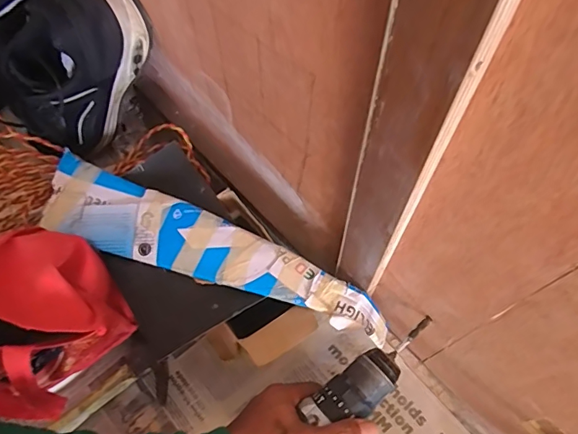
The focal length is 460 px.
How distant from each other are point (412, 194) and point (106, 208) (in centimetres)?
36.0

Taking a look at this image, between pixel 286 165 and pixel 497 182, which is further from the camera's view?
pixel 286 165

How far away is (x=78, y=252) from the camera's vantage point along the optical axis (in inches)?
17.17

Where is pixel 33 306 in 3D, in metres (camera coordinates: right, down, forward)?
(-0.212, 0.075, 0.371)

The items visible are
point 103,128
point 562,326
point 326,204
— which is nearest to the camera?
point 562,326

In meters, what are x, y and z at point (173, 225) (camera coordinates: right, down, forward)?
(-0.124, 0.010, 0.491)

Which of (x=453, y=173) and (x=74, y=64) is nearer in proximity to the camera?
(x=453, y=173)

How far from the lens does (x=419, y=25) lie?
0.194 metres

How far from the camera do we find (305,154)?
41.1 cm

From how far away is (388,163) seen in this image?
27.6cm

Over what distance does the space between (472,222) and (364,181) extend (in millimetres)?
75

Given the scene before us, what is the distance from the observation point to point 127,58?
508mm

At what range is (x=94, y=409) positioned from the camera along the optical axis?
49.9cm

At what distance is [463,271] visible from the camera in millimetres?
329

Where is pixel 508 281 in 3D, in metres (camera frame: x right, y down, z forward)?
(0.141, 0.042, 0.293)

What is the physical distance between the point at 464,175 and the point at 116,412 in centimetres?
46.1

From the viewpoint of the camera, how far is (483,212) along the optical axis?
10.59 inches

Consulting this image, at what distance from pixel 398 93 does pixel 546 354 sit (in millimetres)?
214

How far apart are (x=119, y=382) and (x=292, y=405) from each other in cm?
22.9

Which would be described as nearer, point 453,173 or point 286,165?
point 453,173

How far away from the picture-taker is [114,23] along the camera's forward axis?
18.54 inches

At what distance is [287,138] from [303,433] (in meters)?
0.255

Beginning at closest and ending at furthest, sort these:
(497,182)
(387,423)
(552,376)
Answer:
(497,182), (552,376), (387,423)
